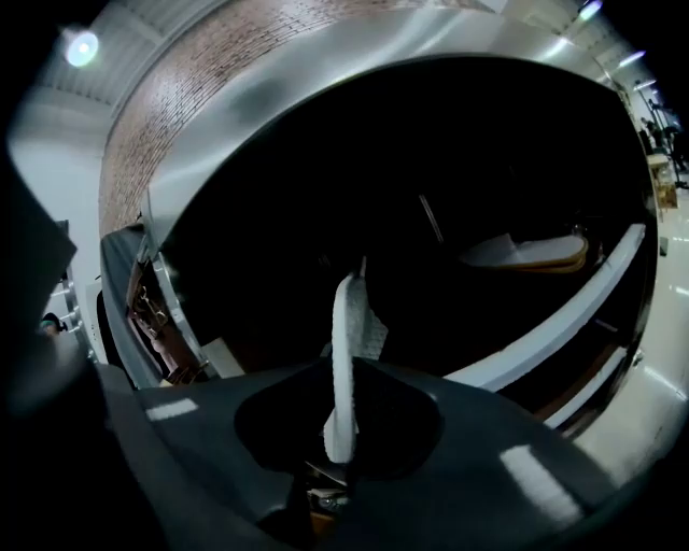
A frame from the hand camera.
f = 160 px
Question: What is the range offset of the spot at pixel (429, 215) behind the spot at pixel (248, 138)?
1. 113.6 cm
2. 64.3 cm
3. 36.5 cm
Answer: 3

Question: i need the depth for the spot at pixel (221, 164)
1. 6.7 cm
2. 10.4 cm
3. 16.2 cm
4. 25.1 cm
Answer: 1

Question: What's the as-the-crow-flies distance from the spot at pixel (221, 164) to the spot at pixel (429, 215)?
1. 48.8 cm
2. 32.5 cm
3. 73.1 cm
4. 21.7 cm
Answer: 1

